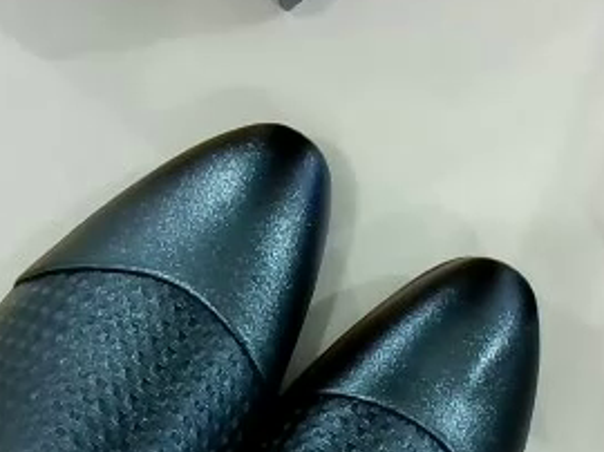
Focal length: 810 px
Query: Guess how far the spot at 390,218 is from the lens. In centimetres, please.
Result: 27.1 centimeters
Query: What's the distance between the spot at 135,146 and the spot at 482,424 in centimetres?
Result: 14.3 centimeters
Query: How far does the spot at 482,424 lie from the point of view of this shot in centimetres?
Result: 21.4 centimeters
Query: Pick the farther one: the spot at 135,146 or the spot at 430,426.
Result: the spot at 135,146
